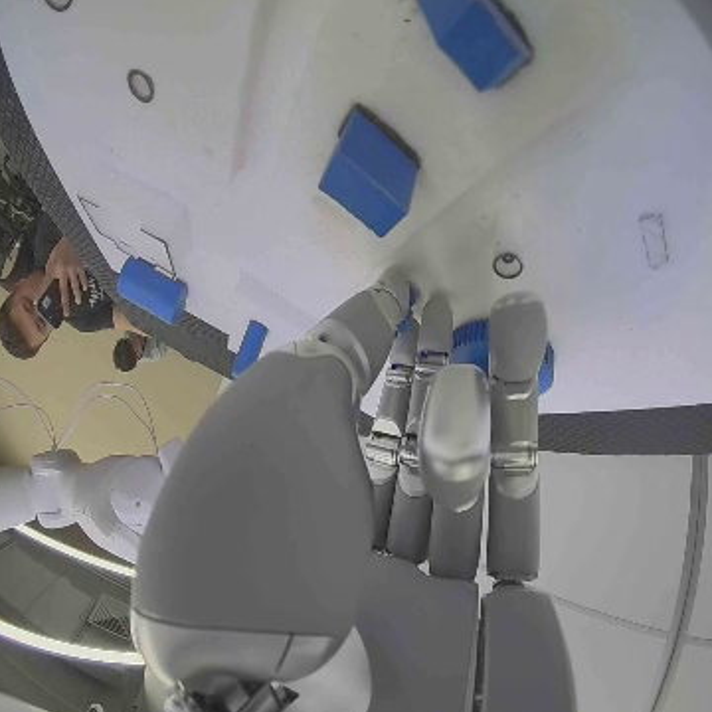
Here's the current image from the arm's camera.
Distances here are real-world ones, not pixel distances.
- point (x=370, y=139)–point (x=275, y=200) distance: 2 in
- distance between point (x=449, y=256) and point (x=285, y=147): 3 in
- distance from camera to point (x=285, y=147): 3 in
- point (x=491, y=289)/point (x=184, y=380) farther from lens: Point (x=184, y=380)
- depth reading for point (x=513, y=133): 2 in
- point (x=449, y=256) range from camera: 4 in
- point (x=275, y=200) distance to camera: 4 in
